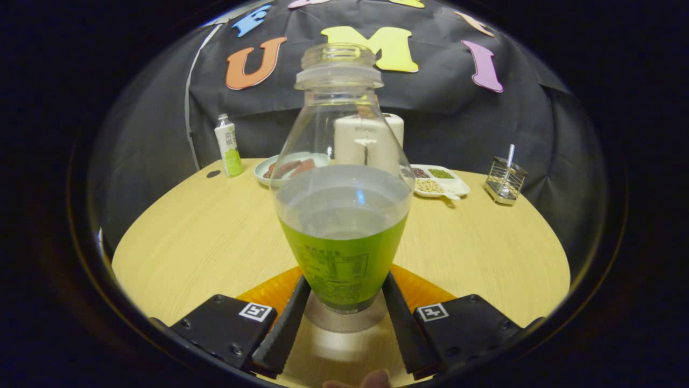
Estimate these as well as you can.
The photo places the small carton at (229,146) at a depth of 36 centimetres.
The z-distance from the camera to the orange coaster at (269,293) is 9 centimetres.
The distance between the camera and the round wooden table at (204,237) comes out to 20 centimetres.
